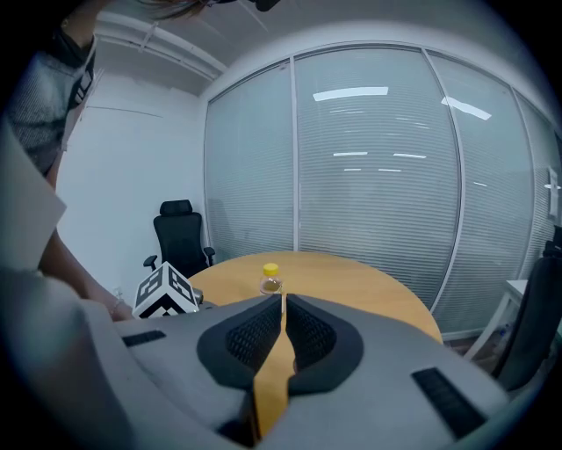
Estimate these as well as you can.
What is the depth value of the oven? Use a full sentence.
I can't see the oven here.
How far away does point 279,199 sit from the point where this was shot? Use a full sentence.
Point 279,199 is at a depth of 95.5 cm.
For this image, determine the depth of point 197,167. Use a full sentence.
The depth at point 197,167 is 131.4 cm.
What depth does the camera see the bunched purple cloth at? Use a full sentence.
This photo doesn't show any bunched purple cloth.
